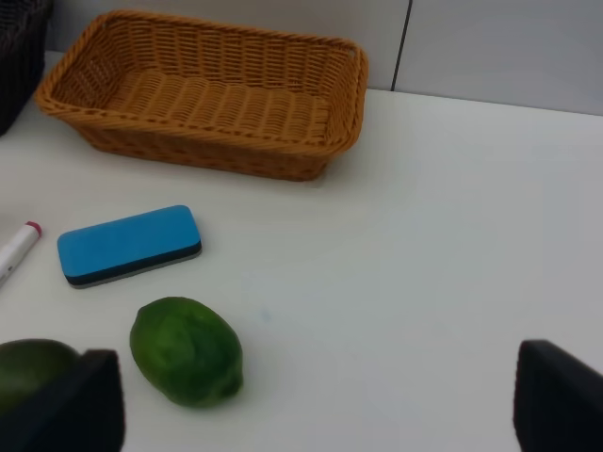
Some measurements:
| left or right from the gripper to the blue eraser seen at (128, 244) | left |
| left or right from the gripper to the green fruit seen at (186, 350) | left |
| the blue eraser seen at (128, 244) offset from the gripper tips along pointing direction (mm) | 323 |
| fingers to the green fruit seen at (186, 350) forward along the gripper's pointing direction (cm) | 20.1 |
